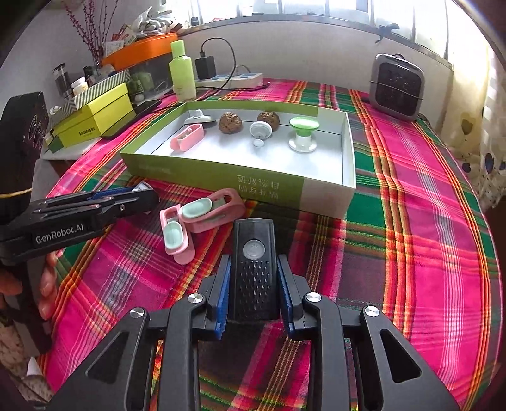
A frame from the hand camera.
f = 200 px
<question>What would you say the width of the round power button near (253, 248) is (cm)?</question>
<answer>1.2 centimeters</answer>
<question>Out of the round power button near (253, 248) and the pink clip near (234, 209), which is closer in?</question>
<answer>The round power button</answer>
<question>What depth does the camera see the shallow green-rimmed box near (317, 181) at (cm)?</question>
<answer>12.6 centimeters</answer>
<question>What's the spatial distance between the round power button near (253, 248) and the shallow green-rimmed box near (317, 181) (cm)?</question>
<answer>6.2 centimeters</answer>
